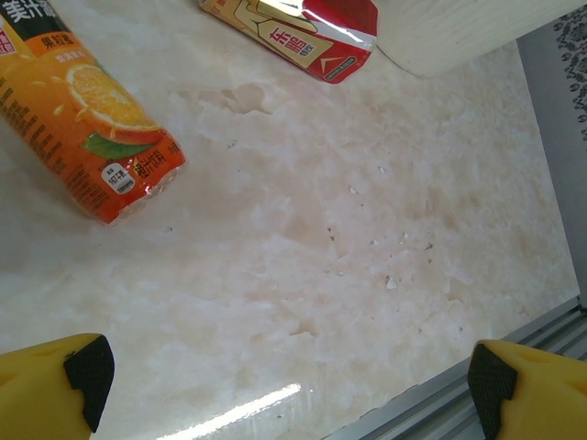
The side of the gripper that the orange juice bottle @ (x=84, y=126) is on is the left.
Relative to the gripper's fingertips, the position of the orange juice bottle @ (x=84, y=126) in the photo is higher.
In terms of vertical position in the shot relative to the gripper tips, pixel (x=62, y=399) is further down.
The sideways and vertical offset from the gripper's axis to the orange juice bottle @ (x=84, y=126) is 9.7 cm to the left and 3.9 cm up.
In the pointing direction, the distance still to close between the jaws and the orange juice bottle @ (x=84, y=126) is 10.2 cm.
